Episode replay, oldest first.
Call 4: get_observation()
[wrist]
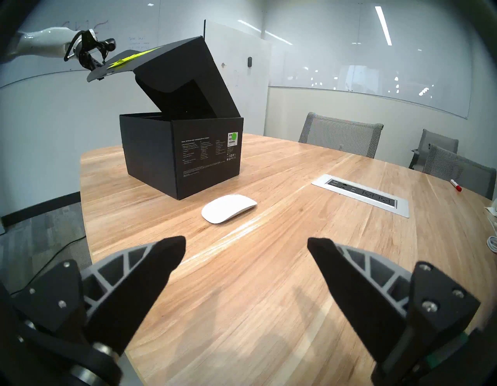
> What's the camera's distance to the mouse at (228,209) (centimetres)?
33.2 cm
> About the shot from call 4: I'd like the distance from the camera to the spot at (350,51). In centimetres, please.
204.9 cm
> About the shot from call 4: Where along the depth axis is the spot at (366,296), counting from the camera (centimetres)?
6.1 cm
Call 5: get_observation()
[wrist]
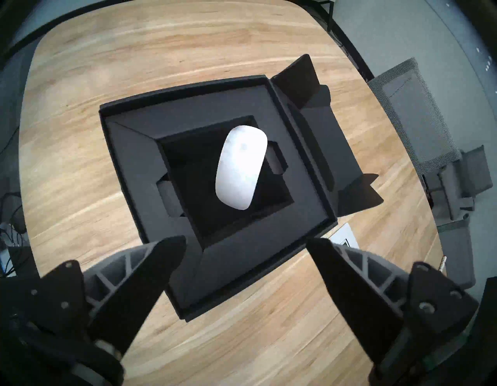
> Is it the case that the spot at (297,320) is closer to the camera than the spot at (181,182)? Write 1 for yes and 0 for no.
0
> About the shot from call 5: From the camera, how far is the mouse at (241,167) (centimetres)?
23.4 cm
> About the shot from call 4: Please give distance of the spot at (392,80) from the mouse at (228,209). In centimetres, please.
264.5 cm
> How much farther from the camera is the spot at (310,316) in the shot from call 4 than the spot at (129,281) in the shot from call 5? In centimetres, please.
11.4 cm
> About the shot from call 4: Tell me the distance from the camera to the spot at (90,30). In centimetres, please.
34.5 cm
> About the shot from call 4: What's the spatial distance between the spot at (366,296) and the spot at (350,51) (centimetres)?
292.5 cm
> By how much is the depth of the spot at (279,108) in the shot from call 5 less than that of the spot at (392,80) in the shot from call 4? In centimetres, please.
160.5 cm
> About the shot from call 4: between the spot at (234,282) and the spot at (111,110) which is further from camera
The spot at (111,110)
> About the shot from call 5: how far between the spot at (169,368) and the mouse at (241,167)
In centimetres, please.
34.6 cm
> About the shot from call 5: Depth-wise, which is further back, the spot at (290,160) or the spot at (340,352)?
The spot at (340,352)
